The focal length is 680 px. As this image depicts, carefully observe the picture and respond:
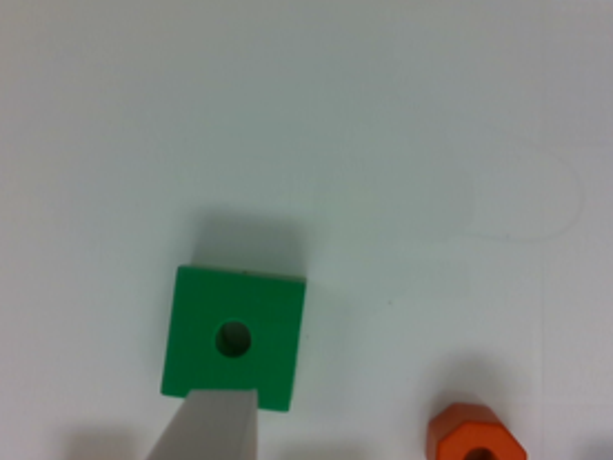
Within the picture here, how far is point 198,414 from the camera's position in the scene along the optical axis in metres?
0.120

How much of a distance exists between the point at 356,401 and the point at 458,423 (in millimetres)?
51

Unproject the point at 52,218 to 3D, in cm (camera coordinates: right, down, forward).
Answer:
(-12.8, -0.6, 34.2)

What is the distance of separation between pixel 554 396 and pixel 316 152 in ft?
0.541

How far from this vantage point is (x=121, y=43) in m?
0.340

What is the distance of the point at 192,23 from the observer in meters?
0.339

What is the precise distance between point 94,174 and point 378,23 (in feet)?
0.527

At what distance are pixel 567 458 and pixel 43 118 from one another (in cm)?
30.7

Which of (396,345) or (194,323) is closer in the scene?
(194,323)

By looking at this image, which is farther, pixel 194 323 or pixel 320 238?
pixel 320 238

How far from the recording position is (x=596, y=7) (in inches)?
13.12

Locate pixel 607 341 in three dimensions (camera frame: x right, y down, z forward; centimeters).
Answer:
(14.4, 5.3, 33.4)

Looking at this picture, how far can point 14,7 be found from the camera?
341 mm

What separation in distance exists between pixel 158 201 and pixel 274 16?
10.9cm

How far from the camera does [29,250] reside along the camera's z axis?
1.124ft

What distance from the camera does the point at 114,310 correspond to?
342 mm

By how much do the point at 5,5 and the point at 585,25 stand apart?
0.941 feet

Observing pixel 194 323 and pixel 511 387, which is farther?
pixel 511 387

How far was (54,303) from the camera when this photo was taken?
0.343 metres

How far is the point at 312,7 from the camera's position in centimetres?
33.7

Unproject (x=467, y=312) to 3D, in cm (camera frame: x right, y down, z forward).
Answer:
(7.9, 4.0, 33.6)
